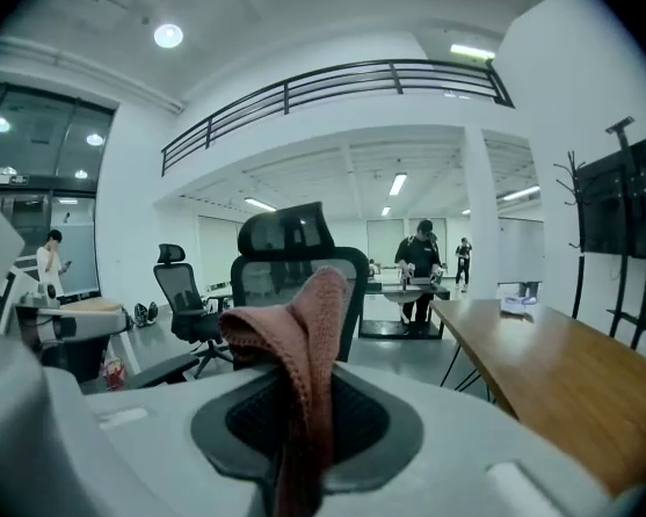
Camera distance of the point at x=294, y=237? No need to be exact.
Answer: 0.5 meters
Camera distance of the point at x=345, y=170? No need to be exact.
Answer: 3.2 meters
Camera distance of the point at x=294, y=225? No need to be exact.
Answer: 0.5 meters
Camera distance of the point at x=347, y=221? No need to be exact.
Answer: 5.4 meters
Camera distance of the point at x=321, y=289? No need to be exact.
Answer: 0.1 meters
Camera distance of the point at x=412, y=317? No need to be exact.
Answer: 2.2 meters
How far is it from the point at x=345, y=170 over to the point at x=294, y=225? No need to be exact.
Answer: 3.1 meters
